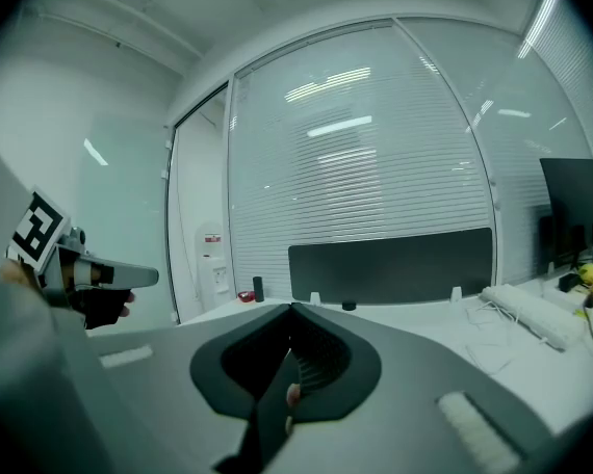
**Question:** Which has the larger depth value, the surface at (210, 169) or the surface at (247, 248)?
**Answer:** the surface at (210, 169)

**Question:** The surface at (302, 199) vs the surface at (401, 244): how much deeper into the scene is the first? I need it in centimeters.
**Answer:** about 18.1 centimetres

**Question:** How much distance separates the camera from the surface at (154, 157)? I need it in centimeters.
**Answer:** about 109.4 centimetres

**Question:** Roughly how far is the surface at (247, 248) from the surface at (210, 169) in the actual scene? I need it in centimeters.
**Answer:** about 193.3 centimetres

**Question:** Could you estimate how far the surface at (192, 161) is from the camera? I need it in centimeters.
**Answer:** about 176.9 centimetres

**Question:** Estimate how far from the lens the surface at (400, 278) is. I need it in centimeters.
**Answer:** about 48.9 centimetres

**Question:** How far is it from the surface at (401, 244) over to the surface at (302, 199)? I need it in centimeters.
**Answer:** about 42.5 centimetres

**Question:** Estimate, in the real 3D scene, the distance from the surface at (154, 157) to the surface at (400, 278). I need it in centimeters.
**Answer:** about 205.7 centimetres

